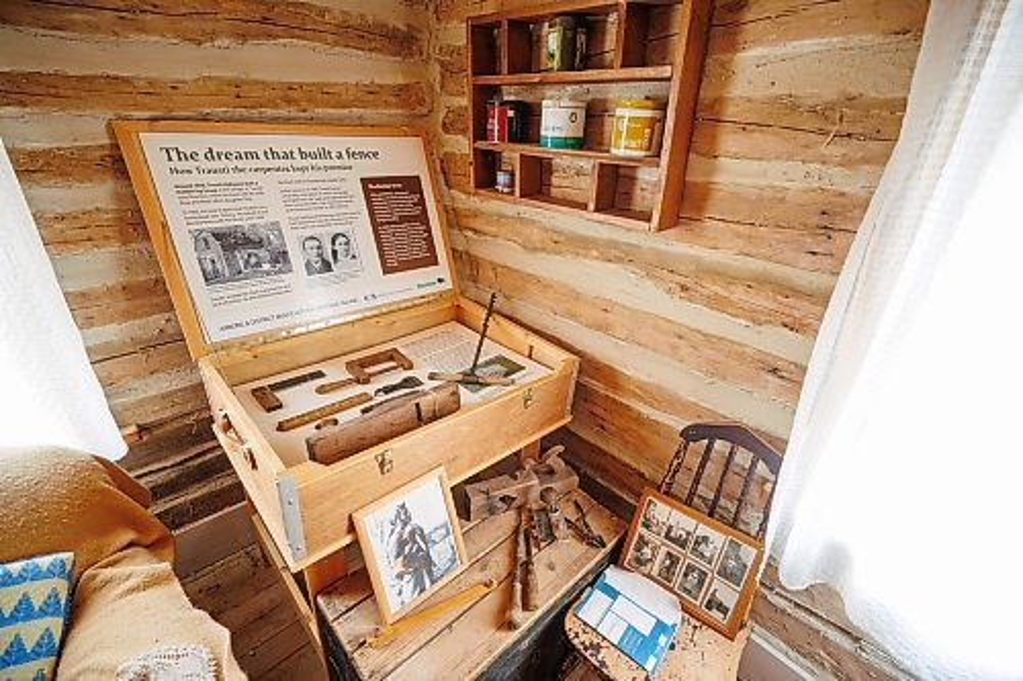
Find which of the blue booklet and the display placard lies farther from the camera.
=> The display placard is further away.
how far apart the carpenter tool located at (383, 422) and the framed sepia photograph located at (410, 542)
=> Looks like 24.2 centimeters.
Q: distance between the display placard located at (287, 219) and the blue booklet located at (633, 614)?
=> Estimated: 114.5 centimeters.
